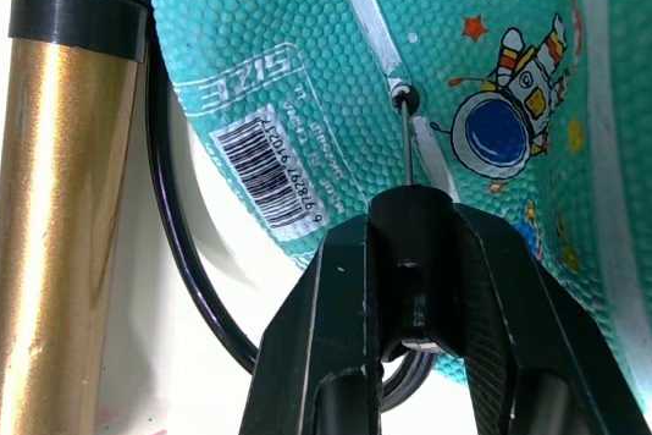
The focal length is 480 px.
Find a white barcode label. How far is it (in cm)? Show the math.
Position in the image: (258, 150)
Opposite edges: (241, 120), (302, 236)
Apparent span = sqrt((302 - 241)**2 + (236 - 120)**2) = 131 px
True span ~ 3.1 cm
Depth = focal length * true span / apparent span = 480 * 3.1 / 131 = 11.4 cm
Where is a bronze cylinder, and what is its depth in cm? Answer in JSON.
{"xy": [71, 95], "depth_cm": 11.8}
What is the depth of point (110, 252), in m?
0.138
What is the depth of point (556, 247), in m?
0.093
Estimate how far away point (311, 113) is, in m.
0.109
